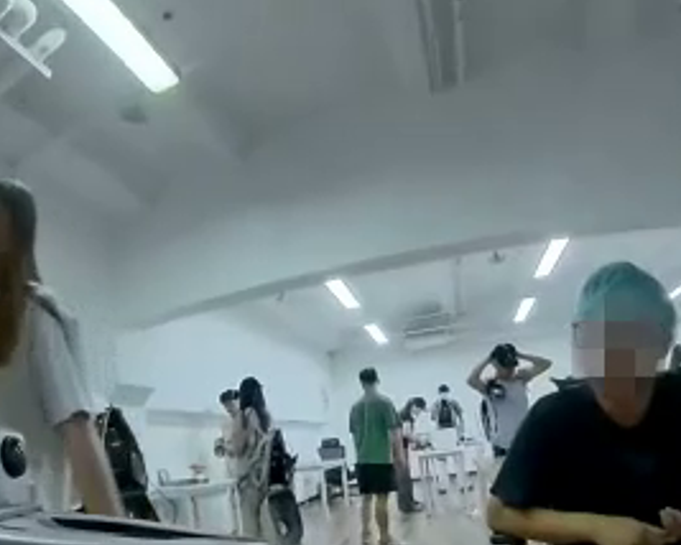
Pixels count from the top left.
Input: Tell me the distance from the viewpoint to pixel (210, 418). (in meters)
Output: 3.831 meters.
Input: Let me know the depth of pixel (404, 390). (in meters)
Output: 5.205 meters.
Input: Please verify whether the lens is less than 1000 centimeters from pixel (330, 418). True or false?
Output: True.
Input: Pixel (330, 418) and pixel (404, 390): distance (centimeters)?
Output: 119.2 centimeters.
